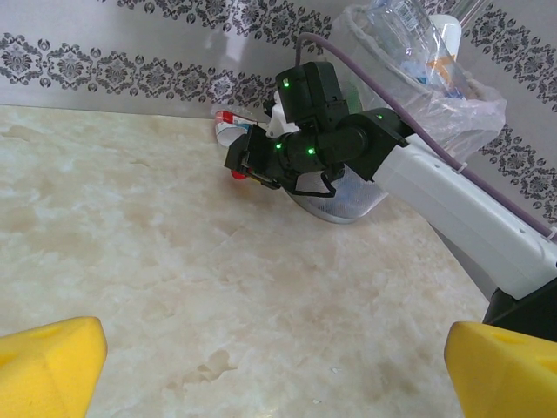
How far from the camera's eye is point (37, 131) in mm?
468

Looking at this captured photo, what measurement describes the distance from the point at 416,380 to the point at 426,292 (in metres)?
0.183

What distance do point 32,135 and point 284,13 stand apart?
418 mm

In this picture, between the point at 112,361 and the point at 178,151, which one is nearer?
the point at 112,361

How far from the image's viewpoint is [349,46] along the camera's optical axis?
0.444 metres

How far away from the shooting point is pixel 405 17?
37.4 centimetres

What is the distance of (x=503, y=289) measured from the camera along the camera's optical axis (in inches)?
12.55

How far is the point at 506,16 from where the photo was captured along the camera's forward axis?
0.658 m

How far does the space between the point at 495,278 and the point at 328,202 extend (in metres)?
0.304

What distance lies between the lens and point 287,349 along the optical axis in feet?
1.413

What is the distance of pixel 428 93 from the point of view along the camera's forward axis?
40.8 centimetres

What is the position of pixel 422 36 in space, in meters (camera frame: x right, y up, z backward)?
(0.186, 0.218, -0.422)

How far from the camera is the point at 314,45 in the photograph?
0.629 m

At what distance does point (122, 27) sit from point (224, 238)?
321 mm

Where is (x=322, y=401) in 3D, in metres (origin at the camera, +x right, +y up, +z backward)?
(0.060, -0.228, -0.407)

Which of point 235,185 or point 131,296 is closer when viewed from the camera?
point 131,296

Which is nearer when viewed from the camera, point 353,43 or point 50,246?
point 50,246

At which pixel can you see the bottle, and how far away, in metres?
(228, 130), 0.601 metres

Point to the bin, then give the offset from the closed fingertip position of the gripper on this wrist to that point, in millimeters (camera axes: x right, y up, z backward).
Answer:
(348, 205), offset (131, 44, -501)
